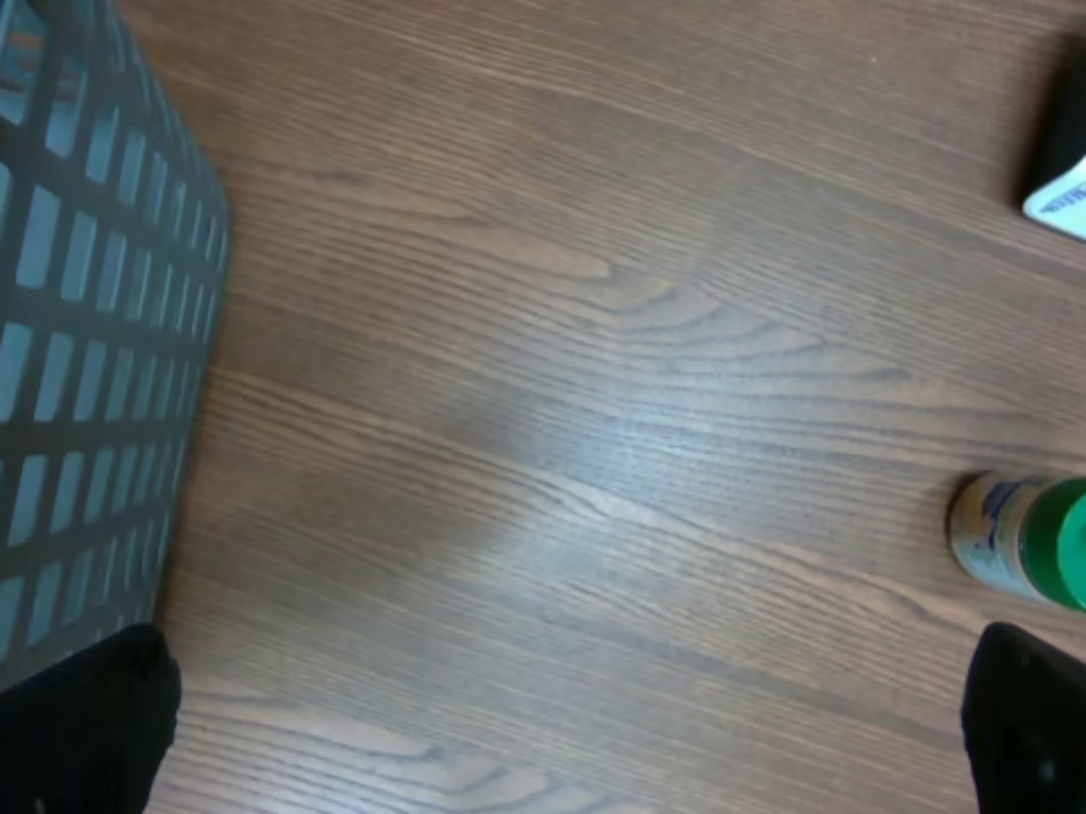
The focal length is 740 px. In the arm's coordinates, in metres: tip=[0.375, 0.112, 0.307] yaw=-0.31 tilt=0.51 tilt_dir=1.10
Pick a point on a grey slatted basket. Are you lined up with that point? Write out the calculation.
Grey slatted basket: at (21, 213)
Spot straight below the gripper: (482, 497)
Offset right in the picture: about -0.115 m
Offset up in the picture: about 0.083 m
Picture right, in the arm's axes = (cos(yaw), sin(yaw)) = (cos(-0.31), sin(-0.31)) = (0.952, -0.305)
Picture up, in the arm's axes = (-sin(yaw), cos(yaw)) = (0.305, 0.952)
Move = offset right * picture right + offset up * picture up = -0.115 * (0.952, -0.305) + 0.083 * (0.305, 0.952) = (-0.084, 0.114) m
New position = tip + move = (0.375, 0.112) + (-0.084, 0.114) = (0.291, 0.226) m
Distance to move = sqrt((-0.084)^2 + 0.114^2) = 0.142 m
Lined up (within 0.02 m)? 0.142 >= 0.02, so no
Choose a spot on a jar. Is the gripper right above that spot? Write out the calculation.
Jar: at (1071, 541)
Spot straight below the gripper: (482, 497)
Offset right in the picture: about 0.274 m
Offset up in the picture: about -0.014 m
Picture right, in the arm's axes = (cos(yaw), sin(yaw)) = (cos(-0.31), sin(-0.31)) = (0.952, -0.305)
Picture up, in the arm's axes = (-sin(yaw), cos(yaw)) = (0.305, 0.952)
Move = offset right * picture right + offset up * picture up = 0.274 * (0.952, -0.305) + (-0.014) * (0.305, 0.952) = (0.257, -0.097) m
New position = tip + move = (0.375, 0.112) + (0.257, -0.097) = (0.632, 0.015) m
Distance to move = sqrt(0.257^2 + (-0.097)^2) = 0.275 m
Lined up (within 0.02 m)? 0.275 >= 0.02, so no
